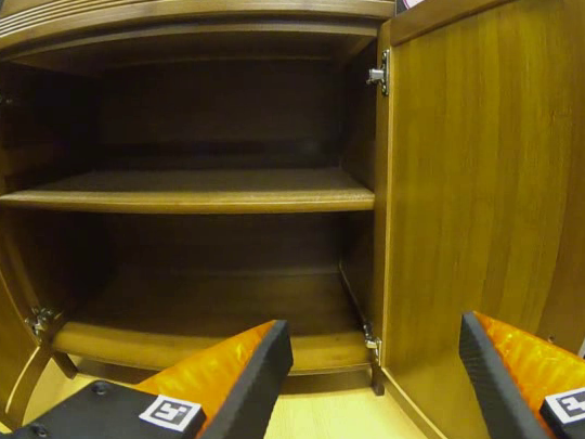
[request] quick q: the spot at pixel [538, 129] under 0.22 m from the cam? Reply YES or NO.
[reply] YES
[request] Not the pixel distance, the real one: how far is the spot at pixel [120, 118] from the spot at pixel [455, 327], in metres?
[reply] 0.747
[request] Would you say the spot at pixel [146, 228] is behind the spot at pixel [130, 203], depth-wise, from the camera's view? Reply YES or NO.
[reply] YES
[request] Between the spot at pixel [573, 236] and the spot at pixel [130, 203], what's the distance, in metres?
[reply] 0.431
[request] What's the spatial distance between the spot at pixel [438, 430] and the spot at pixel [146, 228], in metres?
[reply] 0.741
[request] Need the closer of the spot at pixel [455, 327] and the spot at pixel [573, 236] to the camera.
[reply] spot at pixel [573, 236]
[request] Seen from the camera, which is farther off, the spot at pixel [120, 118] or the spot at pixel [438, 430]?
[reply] spot at pixel [120, 118]
